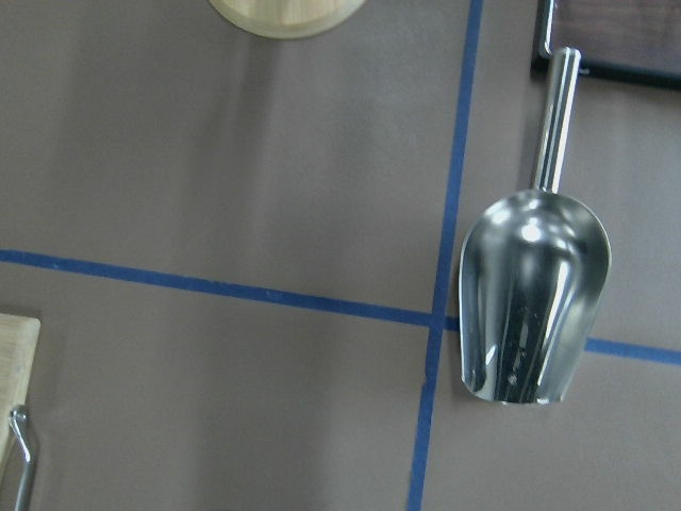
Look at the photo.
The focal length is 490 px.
Prompt: Distance of point (648, 49) from the lens?
Response: 0.378 m

Prompt: Give me the direct distance from point (14, 42) to point (648, 49).
Response: 0.501 m

Prompt: is the camera less than 0.7 m away from point (554, 80)
Response: Yes

Prompt: How much distance separates the camera from point (614, 466)?
Response: 0.348 m

Prompt: From where the camera stands, is point (477, 347) or point (14, 42) closer?
Response: Point (477, 347)

Prompt: What's the depth of point (490, 378) in this frame?
Response: 0.336 m

Prompt: What's the camera depth reading for point (265, 227)?
Response: 0.372 m

